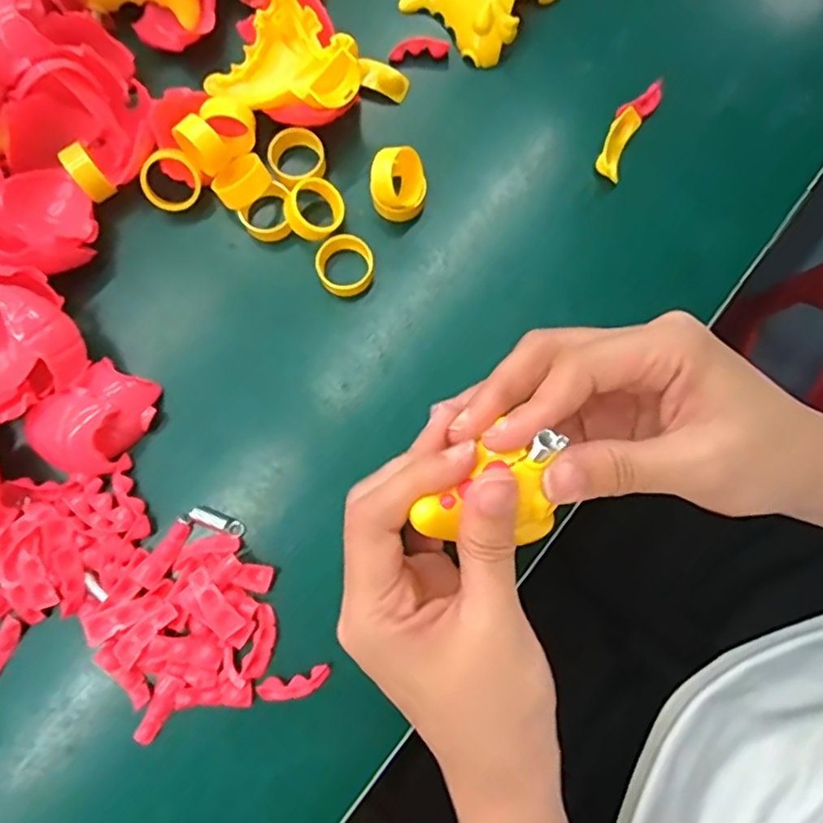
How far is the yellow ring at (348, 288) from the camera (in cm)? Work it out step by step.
Endpoints: (344, 233), (344, 298)
Physical size ≈ 3.0 cm
Apparent size = 298 - 233 = 65 px
Focal length ≈ 640 px
Distance = focal length * physical size / apparent size = 640 * 3.0 / 65 = 29.5 cm
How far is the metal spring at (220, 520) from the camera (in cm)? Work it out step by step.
Endpoints: (189, 511), (245, 532)
Physical size ≈ 2.6 cm
Apparent size = sqrt((245 - 189)^2 + (532 - 511)^2) = 60 px
Distance = focal length * physical size / apparent size = 640 * 2.6 / 60 = 27.7 cm
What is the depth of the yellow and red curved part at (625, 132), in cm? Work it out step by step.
Endpoints: (657, 79), (605, 178)
Physical size ≈ 5.3 cm
Apparent size = sqrt((657 - 605)^2 + (178 - 79)^2) = 112 px
Distance = focal length * physical size / apparent size = 640 * 5.3 / 112 = 30.3 cm
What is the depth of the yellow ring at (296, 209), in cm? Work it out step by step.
Endpoints: (314, 177), (314, 241)
Physical size ≈ 2.9 cm
Apparent size = 241 - 177 = 64 px
Distance = focal length * physical size / apparent size = 640 * 2.9 / 64 = 29.0 cm
